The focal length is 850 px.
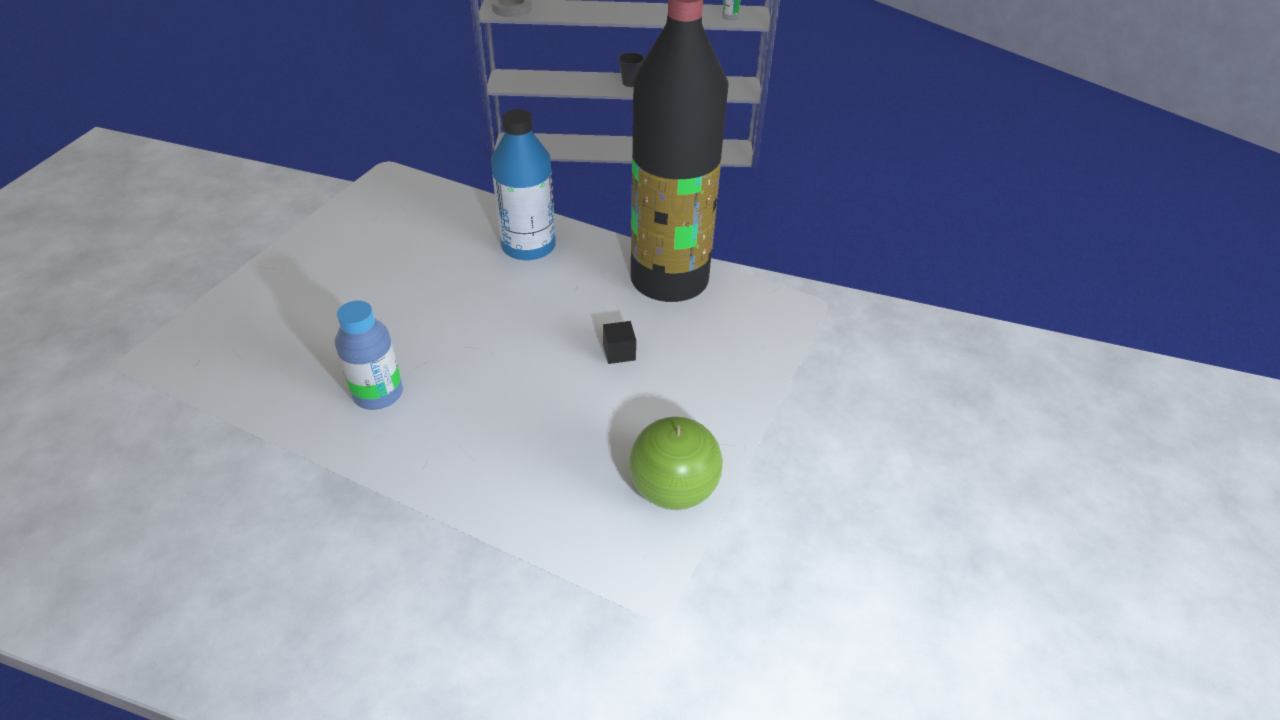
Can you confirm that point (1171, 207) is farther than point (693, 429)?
Yes

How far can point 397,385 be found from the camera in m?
0.81

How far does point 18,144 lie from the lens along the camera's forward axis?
2743 millimetres

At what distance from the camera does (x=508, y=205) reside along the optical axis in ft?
3.01

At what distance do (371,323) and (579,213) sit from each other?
1832 millimetres

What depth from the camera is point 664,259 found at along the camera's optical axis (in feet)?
2.89

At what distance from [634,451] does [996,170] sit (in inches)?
96.23

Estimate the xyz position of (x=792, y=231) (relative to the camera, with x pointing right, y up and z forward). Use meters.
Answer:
(0.447, 0.376, 2.496)

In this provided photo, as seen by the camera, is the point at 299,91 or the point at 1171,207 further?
the point at 299,91

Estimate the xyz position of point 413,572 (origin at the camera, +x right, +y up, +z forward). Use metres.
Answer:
(-0.182, -0.171, 0.684)

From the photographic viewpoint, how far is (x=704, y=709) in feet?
2.00

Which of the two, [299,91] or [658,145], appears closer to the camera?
[658,145]

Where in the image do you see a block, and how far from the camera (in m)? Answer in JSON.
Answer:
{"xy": [619, 342], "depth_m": 0.835}

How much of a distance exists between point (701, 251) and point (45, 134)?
2.83 metres

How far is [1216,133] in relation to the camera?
2.94 m

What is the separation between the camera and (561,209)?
255.0 centimetres

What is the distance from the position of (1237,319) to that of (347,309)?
2382mm

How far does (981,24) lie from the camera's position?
339.1 centimetres
